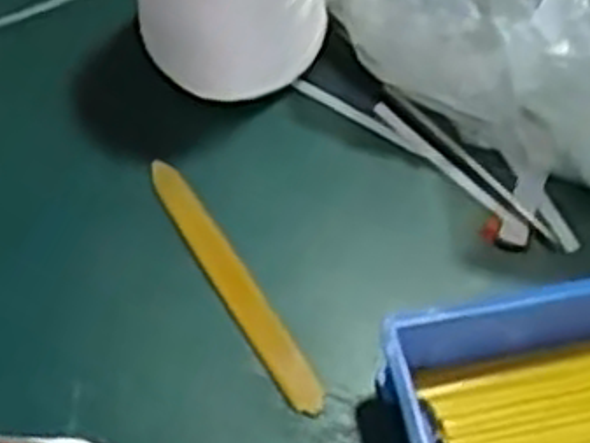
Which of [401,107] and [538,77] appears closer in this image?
[538,77]

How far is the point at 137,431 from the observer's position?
54.1 centimetres

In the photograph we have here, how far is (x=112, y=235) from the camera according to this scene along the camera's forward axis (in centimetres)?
60.8

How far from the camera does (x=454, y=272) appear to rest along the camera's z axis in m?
0.599

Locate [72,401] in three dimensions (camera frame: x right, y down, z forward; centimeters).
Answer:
(-11.0, 8.9, 54.6)

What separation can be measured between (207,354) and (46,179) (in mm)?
144

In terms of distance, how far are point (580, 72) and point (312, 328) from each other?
0.608ft

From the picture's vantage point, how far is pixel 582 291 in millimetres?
537

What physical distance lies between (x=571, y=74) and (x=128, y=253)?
0.243 meters

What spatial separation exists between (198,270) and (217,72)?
0.129m

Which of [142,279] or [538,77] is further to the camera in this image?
[142,279]

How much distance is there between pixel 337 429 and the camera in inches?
21.65

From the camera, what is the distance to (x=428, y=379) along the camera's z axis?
552 millimetres

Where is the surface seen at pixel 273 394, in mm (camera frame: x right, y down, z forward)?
(-10, 86, 557)

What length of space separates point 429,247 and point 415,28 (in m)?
0.115

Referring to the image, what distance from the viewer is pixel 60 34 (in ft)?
2.174

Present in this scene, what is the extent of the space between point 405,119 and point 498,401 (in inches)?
6.93

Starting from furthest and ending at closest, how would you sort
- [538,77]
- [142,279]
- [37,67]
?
[37,67] → [142,279] → [538,77]

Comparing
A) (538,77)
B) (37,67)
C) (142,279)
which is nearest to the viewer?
(538,77)

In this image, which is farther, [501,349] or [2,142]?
[2,142]

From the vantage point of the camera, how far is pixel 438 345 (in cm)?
54.1

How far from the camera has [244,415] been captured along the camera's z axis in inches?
21.58

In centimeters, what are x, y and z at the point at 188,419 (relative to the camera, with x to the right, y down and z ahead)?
(-5.2, 9.7, 54.5)
